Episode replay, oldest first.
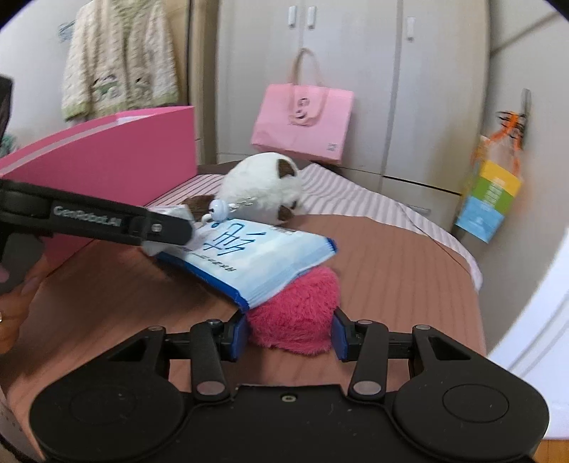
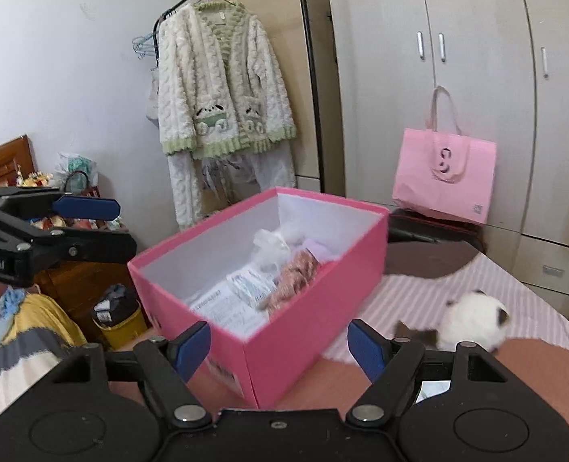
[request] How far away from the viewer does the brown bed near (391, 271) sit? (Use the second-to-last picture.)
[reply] 22.9 cm
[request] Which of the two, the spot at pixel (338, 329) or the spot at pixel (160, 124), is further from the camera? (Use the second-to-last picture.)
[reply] the spot at pixel (160, 124)
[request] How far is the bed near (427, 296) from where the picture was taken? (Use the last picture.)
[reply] 38.8 cm
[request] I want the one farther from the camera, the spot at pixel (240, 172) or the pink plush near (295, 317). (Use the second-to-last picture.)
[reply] the spot at pixel (240, 172)
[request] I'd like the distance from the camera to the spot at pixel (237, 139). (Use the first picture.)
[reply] 103.0 cm
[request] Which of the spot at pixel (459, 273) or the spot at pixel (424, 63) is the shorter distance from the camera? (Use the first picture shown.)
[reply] the spot at pixel (459, 273)
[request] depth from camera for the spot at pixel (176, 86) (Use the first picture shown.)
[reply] 97.3 cm
